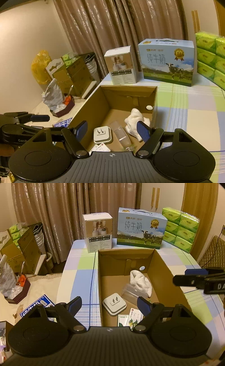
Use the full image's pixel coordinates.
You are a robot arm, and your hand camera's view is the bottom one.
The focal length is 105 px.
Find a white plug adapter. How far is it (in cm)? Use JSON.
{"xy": [114, 306], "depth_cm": 30.8}
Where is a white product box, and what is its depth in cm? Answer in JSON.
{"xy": [98, 232], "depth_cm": 47.5}
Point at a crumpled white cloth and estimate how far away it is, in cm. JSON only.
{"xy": [140, 282], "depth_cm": 35.1}
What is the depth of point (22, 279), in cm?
66.1
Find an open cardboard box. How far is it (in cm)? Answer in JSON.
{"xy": [165, 267], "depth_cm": 30.0}
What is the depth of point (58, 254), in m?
1.53
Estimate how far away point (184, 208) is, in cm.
49.9
